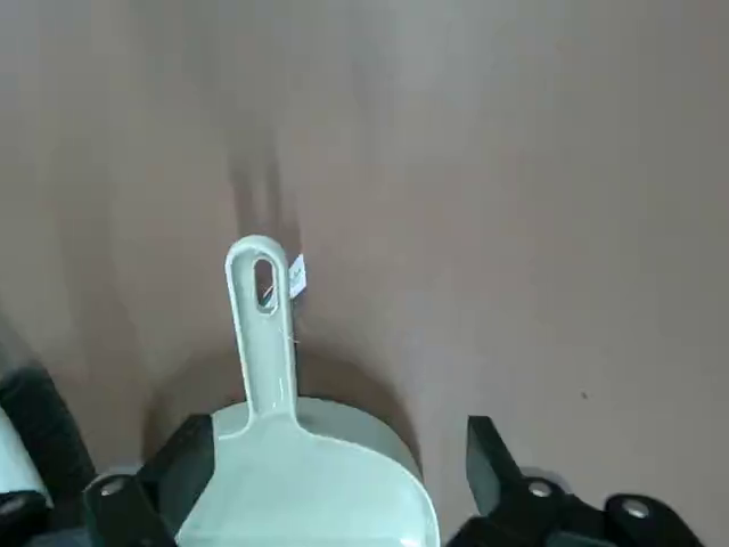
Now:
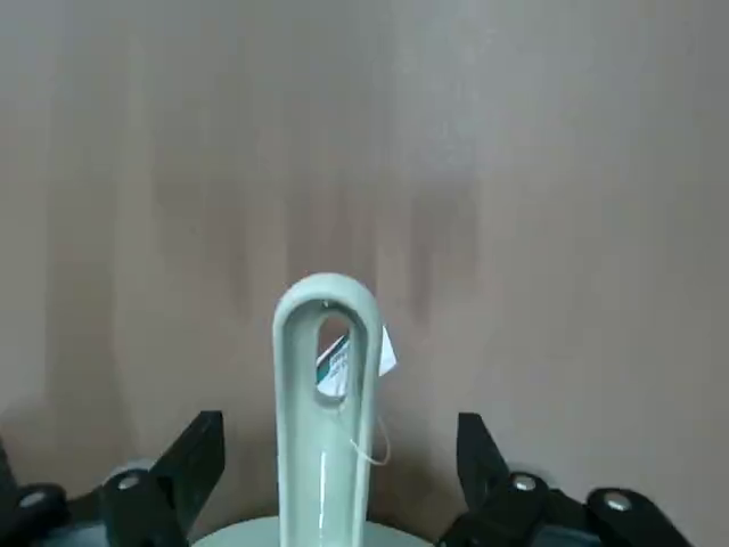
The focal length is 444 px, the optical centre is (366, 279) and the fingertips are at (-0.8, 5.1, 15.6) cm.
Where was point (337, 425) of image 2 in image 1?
[270, 322]
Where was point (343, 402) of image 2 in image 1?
[273, 309]
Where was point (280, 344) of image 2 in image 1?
[231, 278]
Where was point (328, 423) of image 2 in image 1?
[265, 322]
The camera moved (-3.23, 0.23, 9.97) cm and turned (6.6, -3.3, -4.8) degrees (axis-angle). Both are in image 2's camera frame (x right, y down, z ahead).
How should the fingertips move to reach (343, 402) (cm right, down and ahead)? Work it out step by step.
Match in image 1: (273, 309)
Lens distortion: small
With the camera's turn undone = (273, 309) rotated by (-6.6, 3.3, 4.8) degrees = (294, 353)
Disparity in x = 294 - 343 = -49 px
Pixels from centre = 294 - 366 = -72 px
Depth = (focal length · move right - pixels from centre · move ahead) / disparity = (444 · (-3.23) - (-72) · 9.97) / (-49) = (-1434.12 - (-717.84)) / (-49) = -716.28 / (-49) = 14.6 cm
Right of the camera = (x - centre x) · depth / focal length = (343 - 366) · 14.6 / 444 = -0.8 cm
Down from the camera = (y - centre y) · depth / focal length = (402 - 279) · 14.6 / 444 = 4.0 cm
Offset = (right, down, depth) - fingertips = (-0.8, 4.0, 14.6) - (-0.8, 5.1, 15.6) = (0.0, -1.1, -1.0) cm
Between the fingers? maybe
